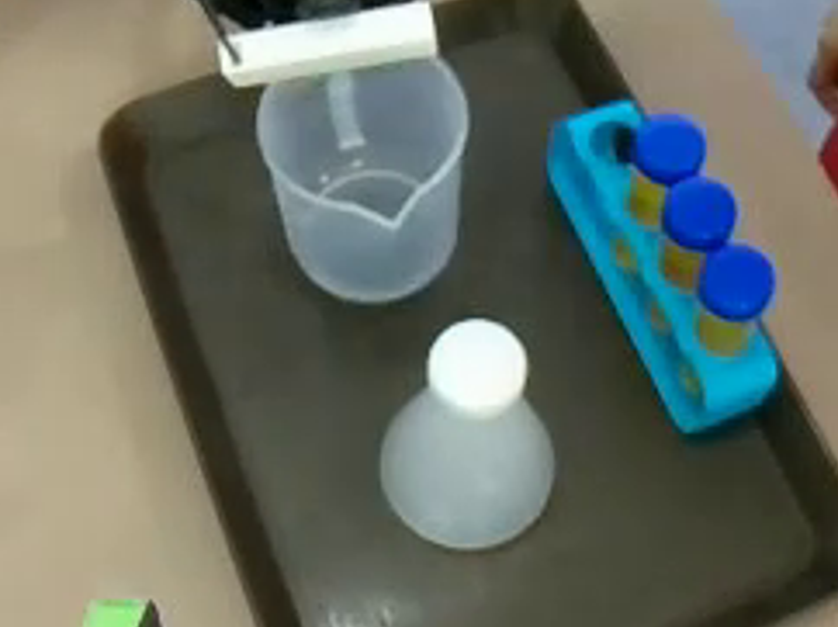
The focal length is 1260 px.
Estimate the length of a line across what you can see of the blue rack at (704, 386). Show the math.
True span ≈ 17.4 cm
Edge pixels: (581, 115), (740, 419)
Apparent span = √((740 − 581)² + (419 − 115)²) = 343 px
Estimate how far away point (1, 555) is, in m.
0.585
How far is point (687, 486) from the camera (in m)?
0.614
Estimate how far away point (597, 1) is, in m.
0.758
